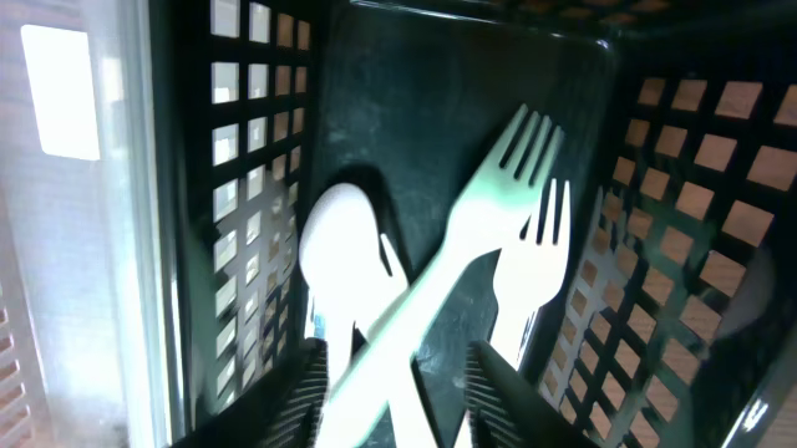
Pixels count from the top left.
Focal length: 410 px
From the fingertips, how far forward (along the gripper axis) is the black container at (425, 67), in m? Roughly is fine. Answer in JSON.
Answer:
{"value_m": 0.07}
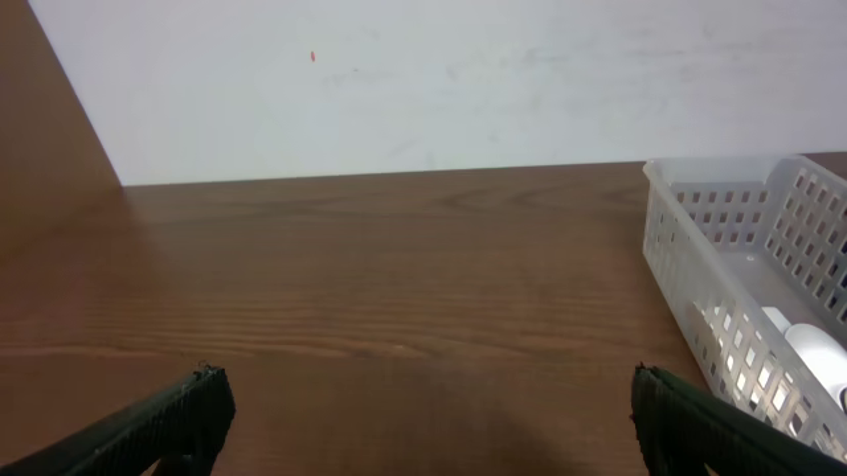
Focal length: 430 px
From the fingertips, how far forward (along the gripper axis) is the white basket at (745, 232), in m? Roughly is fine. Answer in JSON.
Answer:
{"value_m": 0.28}
